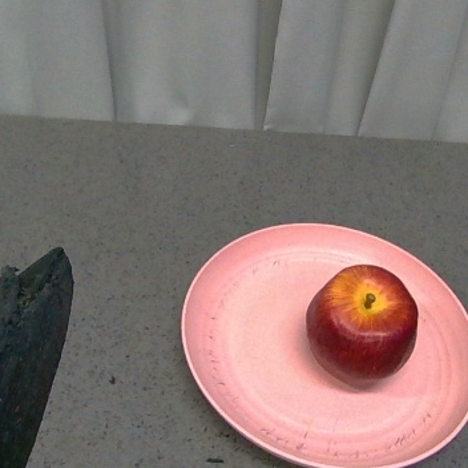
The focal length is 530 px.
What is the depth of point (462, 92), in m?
0.674
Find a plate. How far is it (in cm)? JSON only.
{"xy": [254, 333], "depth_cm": 42.5}
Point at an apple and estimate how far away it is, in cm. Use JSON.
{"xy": [362, 322], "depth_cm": 35.7}
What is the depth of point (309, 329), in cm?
38.0
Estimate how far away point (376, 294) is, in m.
0.372
